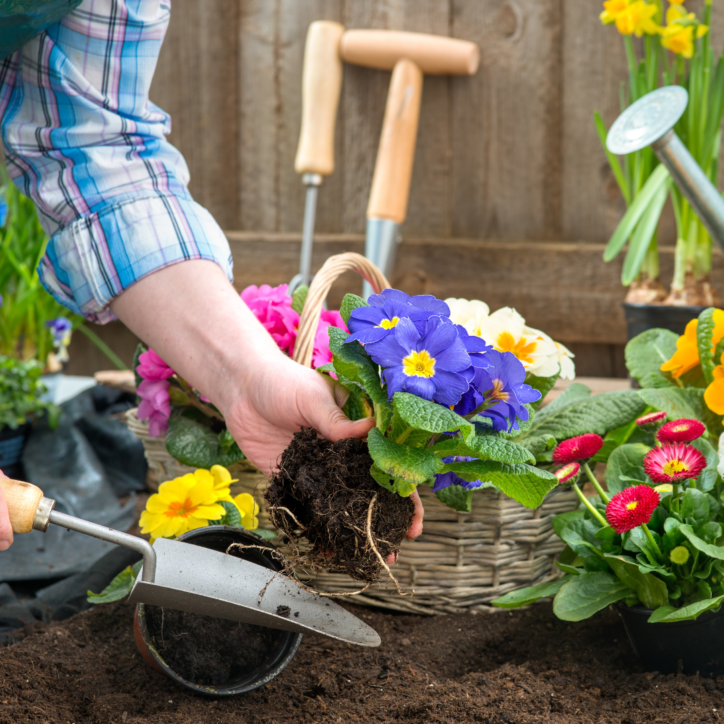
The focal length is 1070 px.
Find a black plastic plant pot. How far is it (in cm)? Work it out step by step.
Pixel: (271, 637)
Opposite edges: (224, 695), (226, 525)
Span in pixels = √((226 - 224)² + (695 - 525)²) = 170 px
Physical span ≈ 11.2 cm
Depth = focal length × physical span / span in pixels = 1070 × 11.2 / 170 = 70.5 cm
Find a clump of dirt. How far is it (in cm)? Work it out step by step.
Pixel: (336, 506)
Opposite edges: (287, 446), (381, 570)
Span in pixels = √((381 - 287)² + (570 - 446)²) = 156 px
Physical span ≈ 9.4 cm
Depth = focal length × physical span / span in pixels = 1070 × 9.4 / 156 = 64.5 cm
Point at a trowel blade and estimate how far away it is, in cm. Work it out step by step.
Pixel: (243, 594)
Opposite edges: (139, 575), (376, 631)
Span in pixels = √((376 - 139)² + (631 - 575)²) = 244 px
Physical span ≈ 15.2 cm
Depth = focal length × physical span / span in pixels = 1070 × 15.2 / 244 = 66.7 cm
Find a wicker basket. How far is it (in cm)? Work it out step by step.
Pixel: (448, 534)
Opposite edges: (312, 282), (495, 595)
Span in pixels = √((495 - 312)² + (595 - 282)²) = 363 px
Physical span ≈ 27.6 cm
Depth = focal length × physical span / span in pixels = 1070 × 27.6 / 363 = 81.4 cm
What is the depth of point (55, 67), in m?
0.739
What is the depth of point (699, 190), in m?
0.878
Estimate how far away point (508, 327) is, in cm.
78.2
